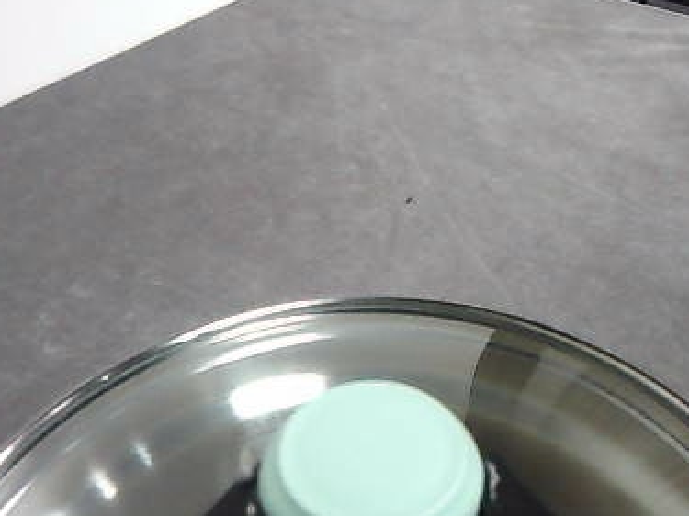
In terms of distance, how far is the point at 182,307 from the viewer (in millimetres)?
424

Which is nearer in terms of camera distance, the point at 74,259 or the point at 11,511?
the point at 11,511

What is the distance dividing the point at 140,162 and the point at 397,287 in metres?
0.196

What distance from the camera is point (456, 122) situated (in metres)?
0.574

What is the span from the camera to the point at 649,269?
447 mm

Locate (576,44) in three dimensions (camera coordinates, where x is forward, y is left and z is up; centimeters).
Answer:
(67.0, -18.5, 17.1)

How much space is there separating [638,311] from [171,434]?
305mm

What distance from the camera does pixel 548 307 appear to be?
424 millimetres

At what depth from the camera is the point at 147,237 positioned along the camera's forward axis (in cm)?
47.1

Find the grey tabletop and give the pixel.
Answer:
[509,138]

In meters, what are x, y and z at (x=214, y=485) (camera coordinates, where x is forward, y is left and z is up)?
(0.183, 0.029, -0.050)

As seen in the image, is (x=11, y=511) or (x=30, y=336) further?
(x=30, y=336)

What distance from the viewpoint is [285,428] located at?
0.373ft

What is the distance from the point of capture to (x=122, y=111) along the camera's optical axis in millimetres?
583

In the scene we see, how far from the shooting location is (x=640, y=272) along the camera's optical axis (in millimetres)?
445

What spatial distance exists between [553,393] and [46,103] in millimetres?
495

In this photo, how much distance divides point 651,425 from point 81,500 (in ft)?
0.394

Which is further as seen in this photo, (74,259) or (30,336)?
(74,259)
